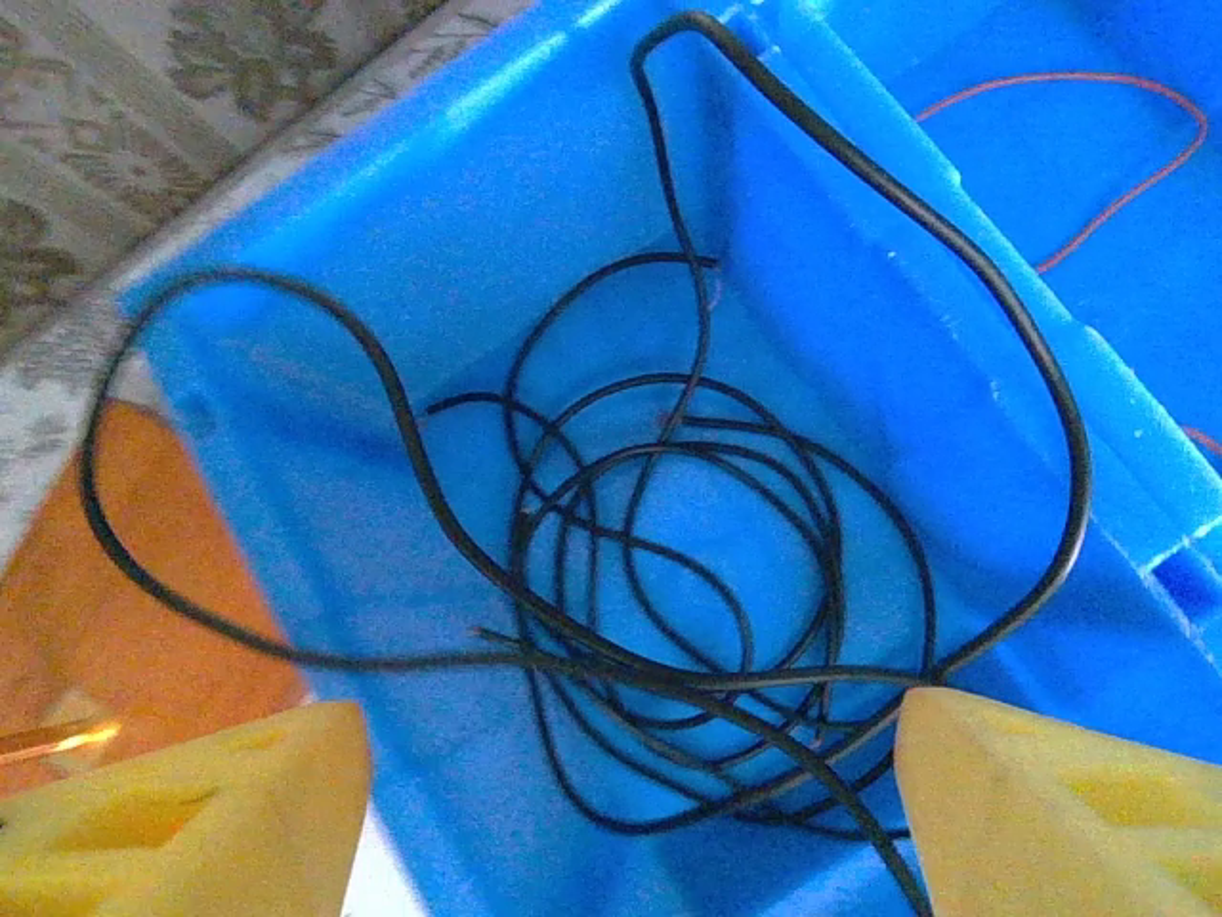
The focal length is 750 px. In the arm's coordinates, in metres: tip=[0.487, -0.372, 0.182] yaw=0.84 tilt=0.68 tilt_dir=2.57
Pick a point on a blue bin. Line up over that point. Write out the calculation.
Blue bin: pixel (478, 191)
Going straight down, the gripper lands at: (690, 665)
Gap right in the image ≈ -0.044 m
Gap up in the image ≈ 0.119 m
Image right, in the arm's axes = (cos(yaw), sin(yaw)) = (cos(0.84), sin(0.84)) = (0.667, 0.745)
Image up, in the arm's axes = (-sin(yaw), cos(yaw)) = (-0.745, 0.667)
Move = gap right * image right + gap up * image up = -0.044 * (0.667, 0.745) + 0.119 * (-0.745, 0.667) = (-0.118, 0.047) m
Goal = tip + move = (0.487, -0.372) + (-0.118, 0.047) = (0.369, -0.325) m
Length of the move = sqrt((-0.118)^2 + 0.047^2) = 0.127 m
Lined up before moving (within 0.02 m)? 0.127 >= 0.02, so no
